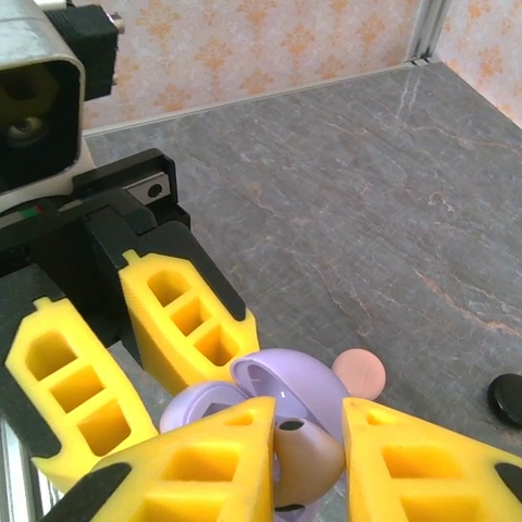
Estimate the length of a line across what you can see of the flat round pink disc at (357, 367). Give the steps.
Physical size ≈ 4.8 cm
Edges: (345, 351), (378, 395)
Size in pixels = √((378 − 345)² + (395 − 351)²) = 55 px
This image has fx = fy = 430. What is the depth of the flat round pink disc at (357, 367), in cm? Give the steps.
Distance from the camera = focal length × physical size / size in pixels = 430 × 4.8 / 55 = 37.5 cm
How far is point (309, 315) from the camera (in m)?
0.43
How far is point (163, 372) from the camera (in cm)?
13.6
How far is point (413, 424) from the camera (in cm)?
7.6
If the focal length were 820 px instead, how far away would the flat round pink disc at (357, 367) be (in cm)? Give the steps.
Distance from the camera = focal length × physical size / size in pixels = 820 × 4.8 / 55 = 71.6 cm
